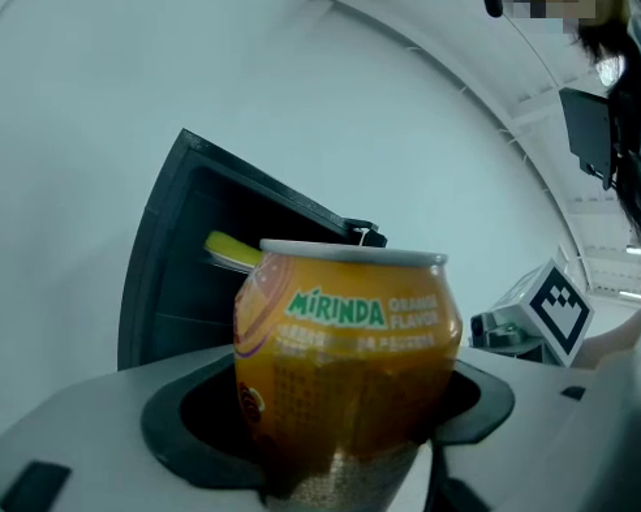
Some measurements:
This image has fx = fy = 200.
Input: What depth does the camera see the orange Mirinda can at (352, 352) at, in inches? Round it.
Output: 2
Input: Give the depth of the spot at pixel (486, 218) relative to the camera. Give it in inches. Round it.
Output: 51
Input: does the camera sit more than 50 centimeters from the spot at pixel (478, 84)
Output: Yes
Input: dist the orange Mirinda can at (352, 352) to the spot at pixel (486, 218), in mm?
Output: 1866
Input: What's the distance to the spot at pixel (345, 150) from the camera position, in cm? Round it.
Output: 101
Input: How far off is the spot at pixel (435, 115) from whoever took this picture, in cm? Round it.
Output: 111
